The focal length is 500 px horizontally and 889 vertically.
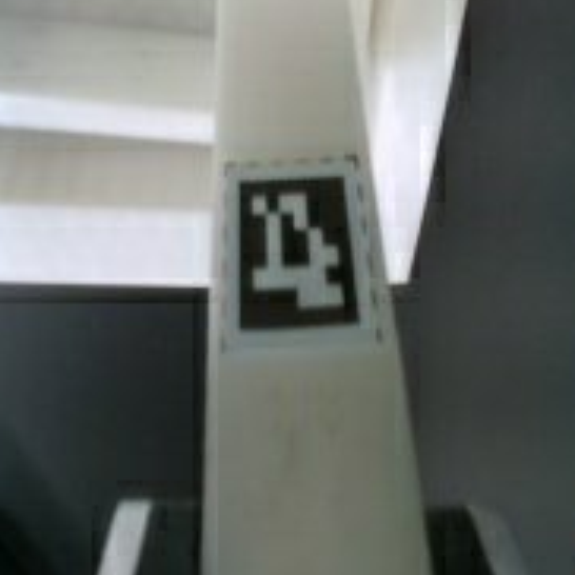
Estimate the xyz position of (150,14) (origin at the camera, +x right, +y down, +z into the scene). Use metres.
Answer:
(-0.047, -0.052, 0.168)

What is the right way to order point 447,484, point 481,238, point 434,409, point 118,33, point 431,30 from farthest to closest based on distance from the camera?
point 447,484 > point 434,409 > point 481,238 > point 118,33 > point 431,30

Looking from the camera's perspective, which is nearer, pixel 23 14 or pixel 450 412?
pixel 23 14

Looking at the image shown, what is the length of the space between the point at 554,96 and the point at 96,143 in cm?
16.9

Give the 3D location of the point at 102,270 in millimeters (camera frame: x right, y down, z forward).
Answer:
(-65, -3, 175)

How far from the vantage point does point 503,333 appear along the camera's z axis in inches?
9.63

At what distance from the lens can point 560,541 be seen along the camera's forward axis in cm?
32.9

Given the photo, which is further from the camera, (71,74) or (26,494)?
(26,494)

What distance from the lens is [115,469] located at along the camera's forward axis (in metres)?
0.274

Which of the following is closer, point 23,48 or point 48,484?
point 23,48

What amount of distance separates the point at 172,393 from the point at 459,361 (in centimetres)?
14.4

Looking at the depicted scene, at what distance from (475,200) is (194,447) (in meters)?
0.158

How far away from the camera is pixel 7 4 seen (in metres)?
0.163

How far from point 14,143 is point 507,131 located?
18.1 cm

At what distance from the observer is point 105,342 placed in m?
0.234

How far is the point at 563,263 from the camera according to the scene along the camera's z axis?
0.749 ft

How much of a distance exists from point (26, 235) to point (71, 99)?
0.035 m

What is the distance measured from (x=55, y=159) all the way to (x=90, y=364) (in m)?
0.085

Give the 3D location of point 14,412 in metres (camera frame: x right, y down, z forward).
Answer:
(-0.138, 0.035, 0.250)

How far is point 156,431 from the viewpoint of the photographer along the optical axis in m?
0.262

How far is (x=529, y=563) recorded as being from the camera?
13.33 inches

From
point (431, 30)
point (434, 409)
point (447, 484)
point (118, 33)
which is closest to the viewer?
point (431, 30)

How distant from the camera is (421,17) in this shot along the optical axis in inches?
5.67
